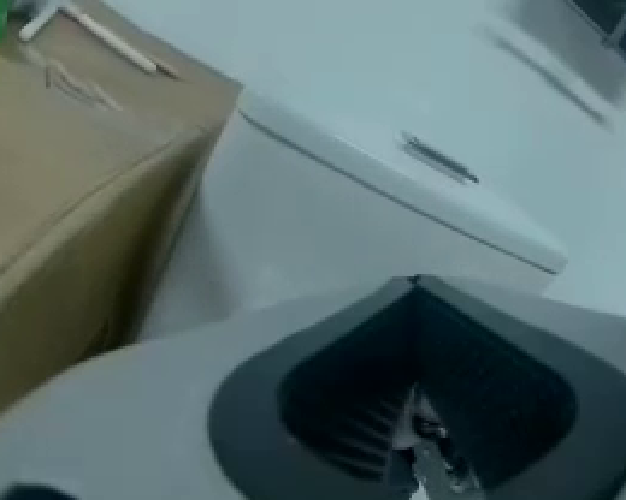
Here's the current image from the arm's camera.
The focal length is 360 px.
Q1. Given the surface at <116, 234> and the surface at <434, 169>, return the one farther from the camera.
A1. the surface at <434, 169>

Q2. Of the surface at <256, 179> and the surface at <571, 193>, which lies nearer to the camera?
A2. the surface at <256, 179>

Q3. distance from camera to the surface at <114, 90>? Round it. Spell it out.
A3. thirty centimetres

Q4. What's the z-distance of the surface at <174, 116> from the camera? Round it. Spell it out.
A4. thirty-two centimetres

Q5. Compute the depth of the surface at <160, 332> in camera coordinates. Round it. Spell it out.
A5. thirty-nine centimetres

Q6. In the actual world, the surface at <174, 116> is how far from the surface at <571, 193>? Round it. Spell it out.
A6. sixty-five centimetres

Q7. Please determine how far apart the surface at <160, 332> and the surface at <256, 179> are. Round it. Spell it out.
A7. twenty centimetres

